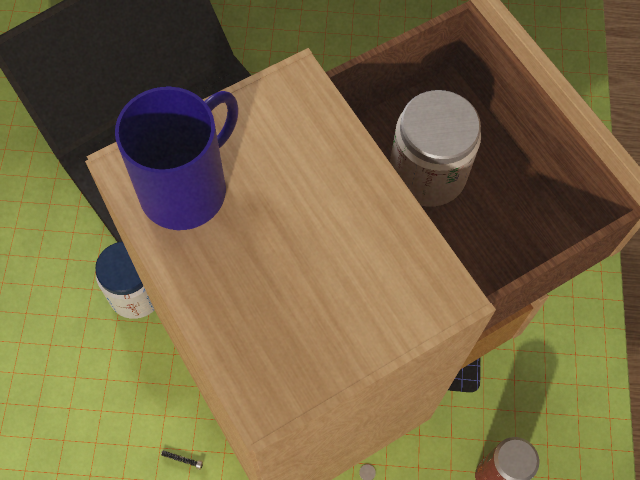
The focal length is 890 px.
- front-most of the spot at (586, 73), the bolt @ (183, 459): the bolt @ (183, 459)
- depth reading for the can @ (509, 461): 1031mm
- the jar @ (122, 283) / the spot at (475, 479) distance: 521mm
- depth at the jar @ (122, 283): 1143mm
